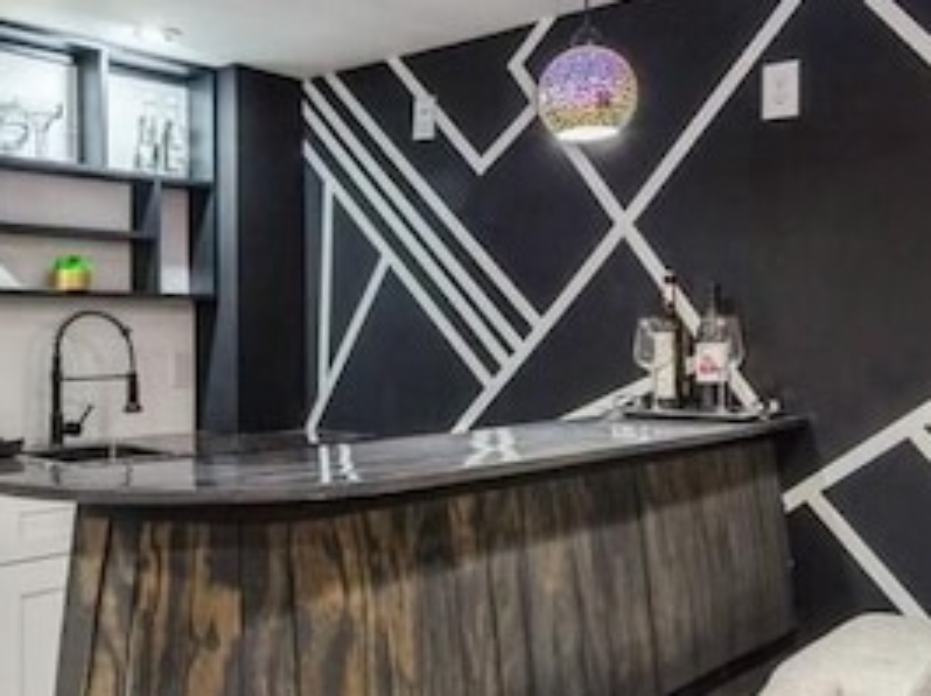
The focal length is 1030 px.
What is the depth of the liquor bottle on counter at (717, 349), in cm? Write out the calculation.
Opposite edges: (721, 287), (708, 407)
Physical size ≈ 31.2 cm
Size in pixels = sqrt((721 - 708)^2 + (407 - 287)^2) = 121 px
Depth = focal length * physical size / size in pixels = 1030 * 31.2 / 121 = 265.6 cm
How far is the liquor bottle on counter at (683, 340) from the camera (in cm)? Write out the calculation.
Opposite edges: (667, 269), (688, 396)
Physical size ≈ 34.3 cm
Size in pixels = sqrt((688 - 667)^2 + (396 - 269)^2) = 129 px
Depth = focal length * physical size / size in pixels = 1030 * 34.3 / 129 = 273.9 cm
